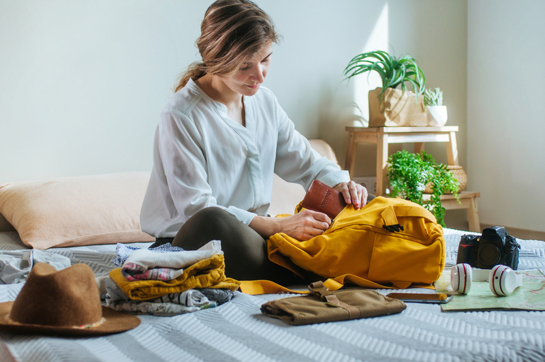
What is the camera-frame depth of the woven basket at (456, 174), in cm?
238.7
